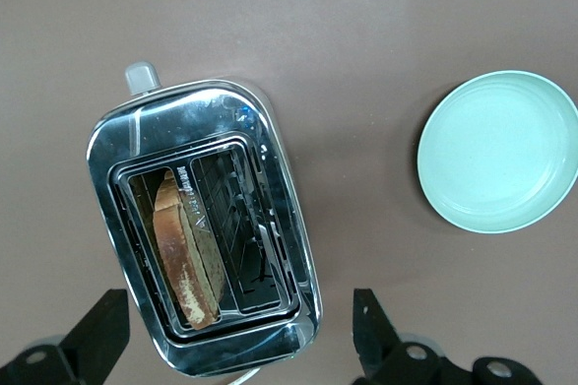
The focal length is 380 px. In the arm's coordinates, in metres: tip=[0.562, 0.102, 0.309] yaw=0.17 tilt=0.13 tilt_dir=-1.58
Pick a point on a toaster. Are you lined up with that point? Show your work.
Toaster: pixel (273, 209)
Where the gripper would land: (257, 194)
Gap right in the image ≈ 0.012 m
Gap up in the image ≈ -0.012 m
Image right, in the arm's axes = (cos(yaw), sin(yaw)) = (cos(0.17), sin(0.17)) = (0.986, 0.169)
Image up, in the arm's axes = (-sin(yaw), cos(yaw)) = (-0.169, 0.986)
Move = gap right × image right + gap up × image up = 0.012 × (0.986, 0.169) + (-0.012) × (-0.169, 0.986) = (0.014, -0.010) m
Target = tip + move = (0.562, 0.102) + (0.014, -0.010) = (0.576, 0.092) m
Length of the move = √(0.014² + (-0.010)²) = 0.017 m
Lined up (within 0.02 m)? 0.017 < 0.02, so yes
